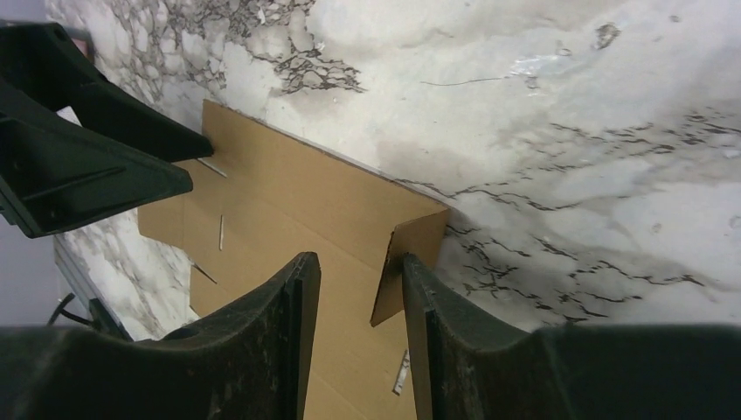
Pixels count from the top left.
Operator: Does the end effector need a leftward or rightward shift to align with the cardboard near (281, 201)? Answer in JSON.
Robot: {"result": "left"}
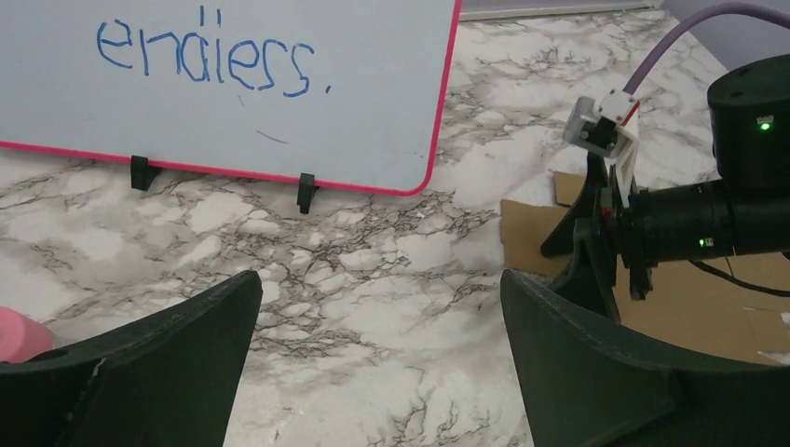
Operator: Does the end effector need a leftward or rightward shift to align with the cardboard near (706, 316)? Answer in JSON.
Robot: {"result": "right"}
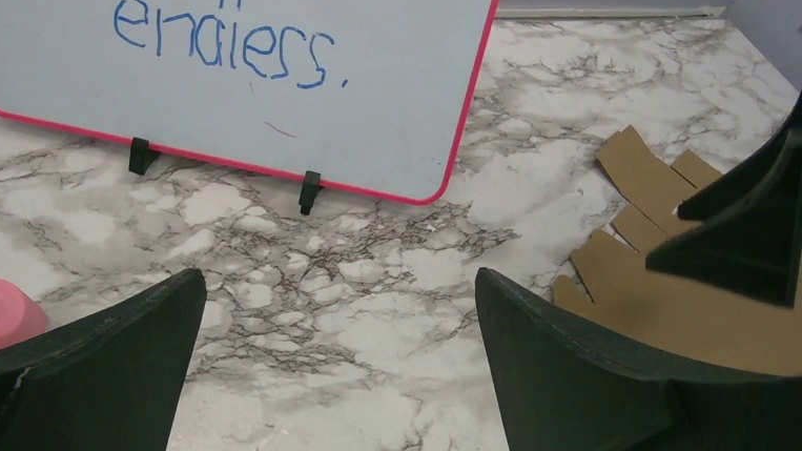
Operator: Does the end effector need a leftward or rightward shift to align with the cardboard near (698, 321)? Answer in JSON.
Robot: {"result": "right"}
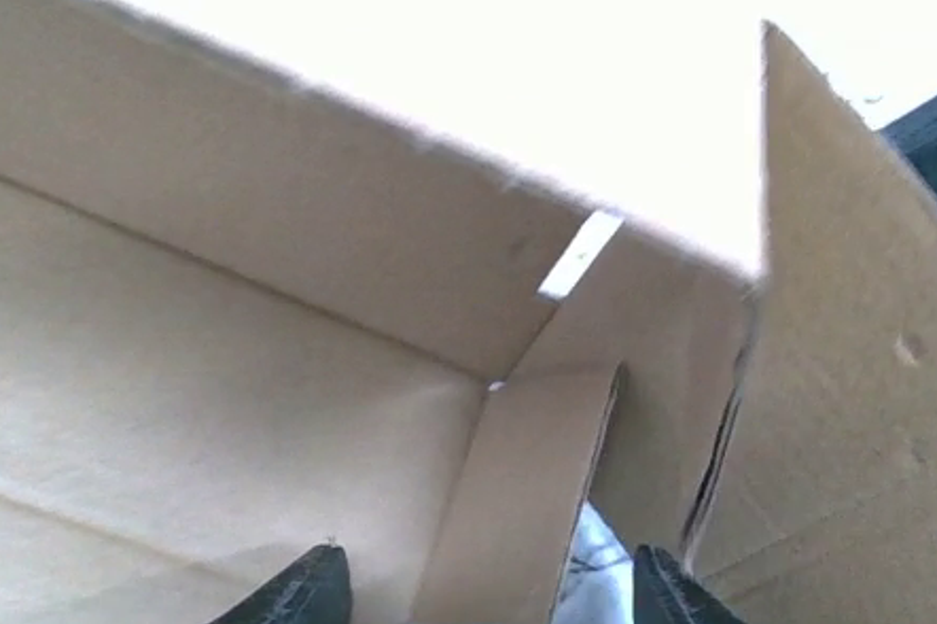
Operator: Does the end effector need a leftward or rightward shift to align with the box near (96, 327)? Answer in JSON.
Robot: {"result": "left"}
